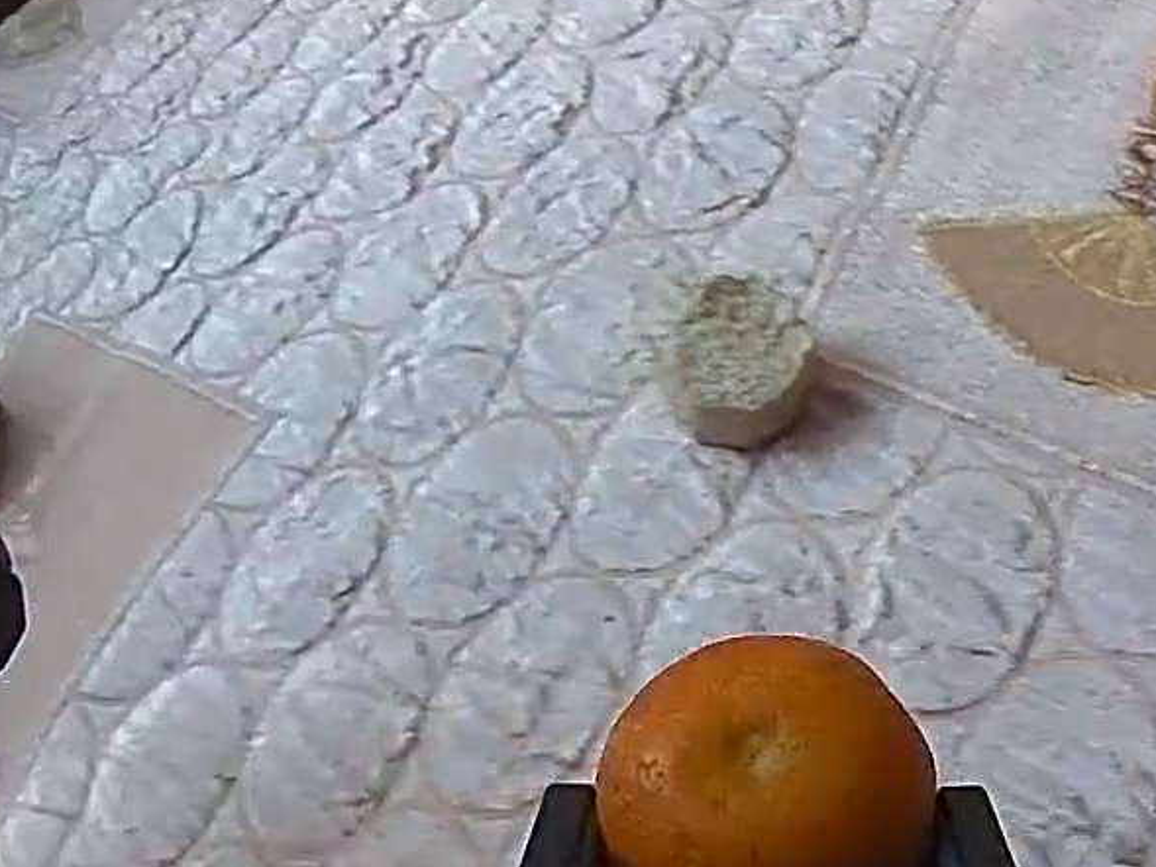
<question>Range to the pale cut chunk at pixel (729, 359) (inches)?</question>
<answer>8.2</answer>
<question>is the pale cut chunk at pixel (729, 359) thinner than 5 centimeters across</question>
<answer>Yep.</answer>
